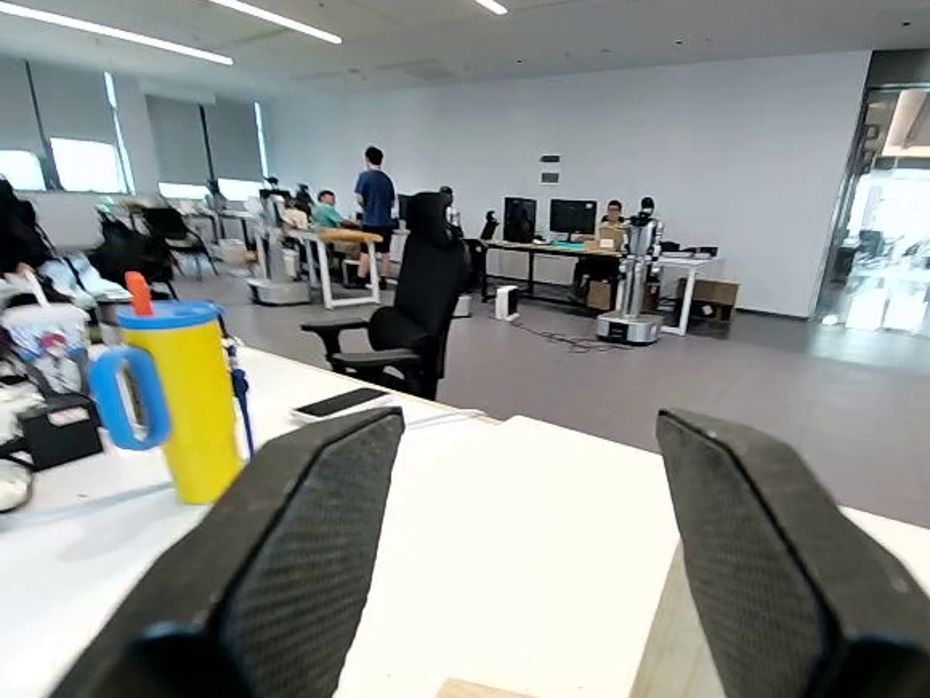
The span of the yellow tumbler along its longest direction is 17.9 cm.
